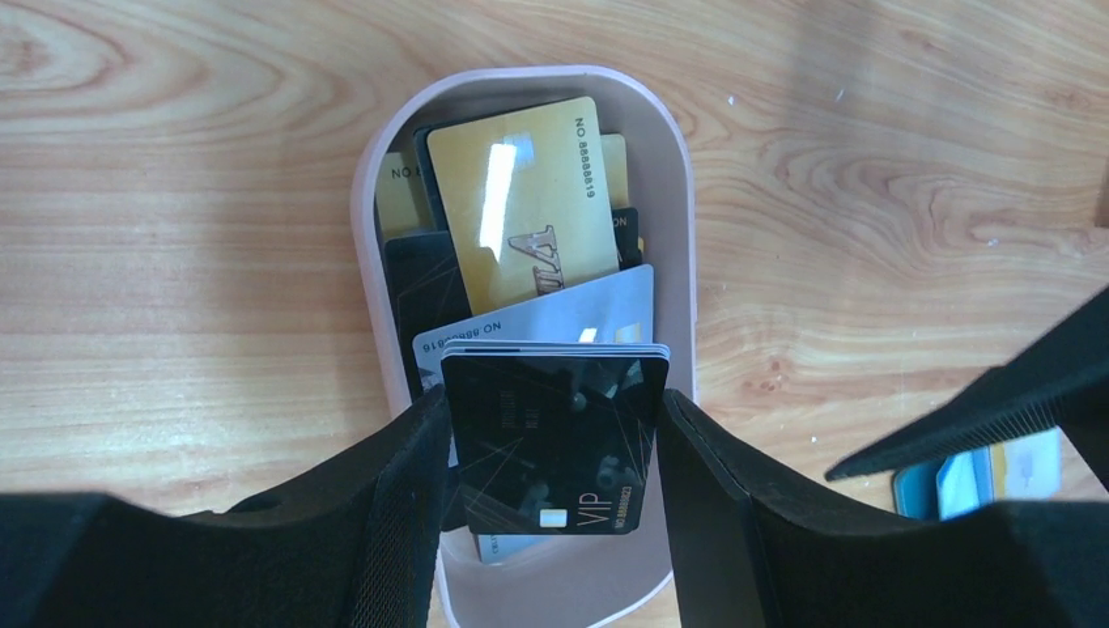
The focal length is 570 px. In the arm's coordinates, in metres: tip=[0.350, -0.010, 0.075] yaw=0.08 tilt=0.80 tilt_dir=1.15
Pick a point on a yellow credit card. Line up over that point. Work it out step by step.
Yellow credit card: pixel (518, 162)
Where the gripper would land: (561, 390)
Error right in the picture ~ 0.001 m
Error up in the picture ~ 0.060 m
Picture right, in the arm's axes = (cos(yaw), sin(yaw)) = (cos(0.08), sin(0.08)) = (0.997, 0.080)
Picture up, in the arm's axes = (-sin(yaw), cos(yaw)) = (-0.080, 0.997)
Move = error right * picture right + error up * picture up = 0.001 * (0.997, 0.080) + 0.060 * (-0.080, 0.997) = (-0.004, 0.060) m
New position = tip + move = (0.350, -0.010) + (-0.004, 0.060) = (0.346, 0.050) m
Length of the move = sqrt((-0.004)**2 + 0.060**2) = 0.060 m
Lined up already (within 0.02 m)? 0.060 >= 0.02, so no
